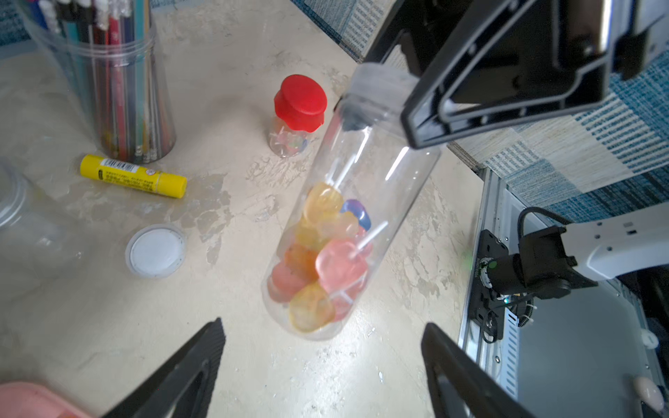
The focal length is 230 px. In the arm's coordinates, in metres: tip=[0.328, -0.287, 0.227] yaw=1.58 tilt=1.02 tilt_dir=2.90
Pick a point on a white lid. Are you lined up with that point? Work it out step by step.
White lid: pixel (156, 250)
Going straight down, the gripper lands at: (257, 339)
Offset right in the image ≈ -0.120 m
Offset up in the image ≈ 0.080 m
Image right, in the arm's axes = (cos(yaw), sin(yaw)) = (cos(1.58), sin(1.58)) = (-0.009, 1.000)
Image up, in the arm's axes = (-sin(yaw), cos(yaw)) = (-1.000, -0.009)
Move = offset right × image right + offset up × image up = -0.120 × (-0.009, 1.000) + 0.080 × (-1.000, -0.009) = (-0.079, -0.121) m
Goal = tip + move = (0.328, -0.287) + (-0.079, -0.121) = (0.249, -0.408) m
Distance to move = √((-0.079)² + (-0.121)²) = 0.145 m
Lined up (within 0.02 m)? 0.145 ≥ 0.02, so no
